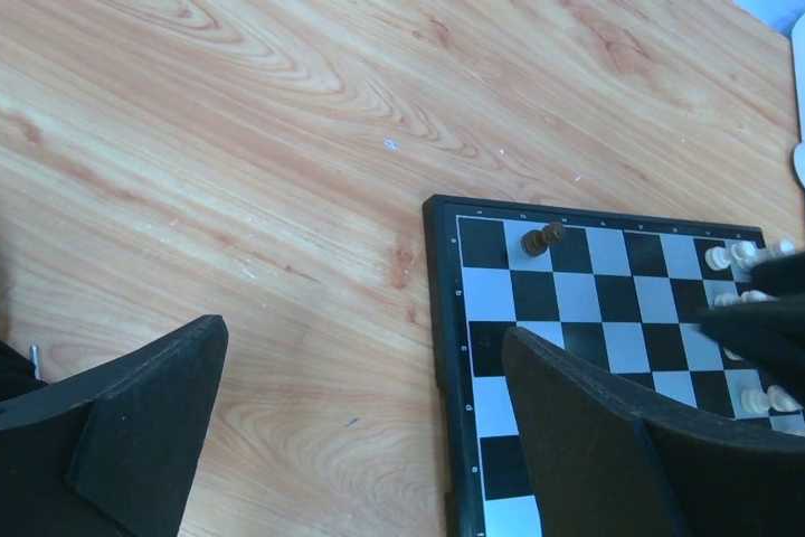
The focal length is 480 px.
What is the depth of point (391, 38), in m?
0.33
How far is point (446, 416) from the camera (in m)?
0.27
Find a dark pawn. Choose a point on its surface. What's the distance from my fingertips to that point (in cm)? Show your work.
Where the fingertips would meet: pixel (362, 333), depth ≈ 14.9 cm
Dark pawn: pixel (539, 239), depth ≈ 28.9 cm
Forward = object depth - fingertip depth = 28.9 - 14.9 = 14.0 cm
Right of the fingertips ≈ 10.5 cm
Down from the fingertips ≈ -3.9 cm
Straight-line distance = √(forward² + right² + down²) = √(14.0² + 10.5² + (-3.9)²) = 17.9 cm
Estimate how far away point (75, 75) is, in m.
0.26
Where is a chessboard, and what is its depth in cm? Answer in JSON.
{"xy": [612, 293], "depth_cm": 31.0}
